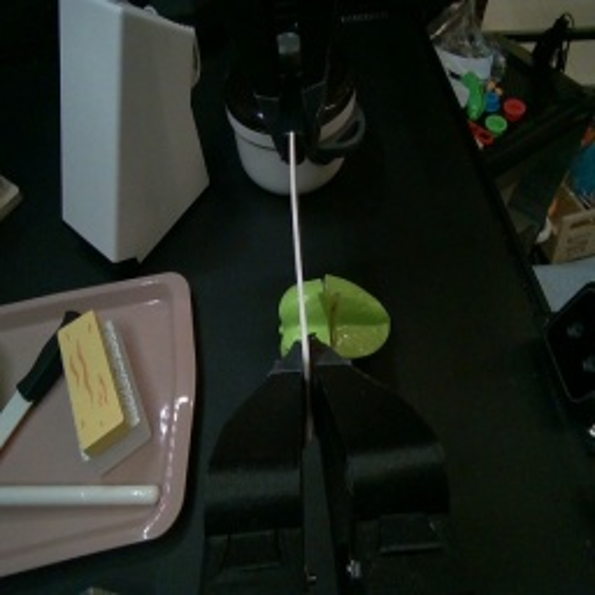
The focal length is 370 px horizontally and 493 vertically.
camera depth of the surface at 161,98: 11.1 inches
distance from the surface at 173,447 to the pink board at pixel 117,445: 1.3 inches
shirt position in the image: Not in view
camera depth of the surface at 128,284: 11.5 inches
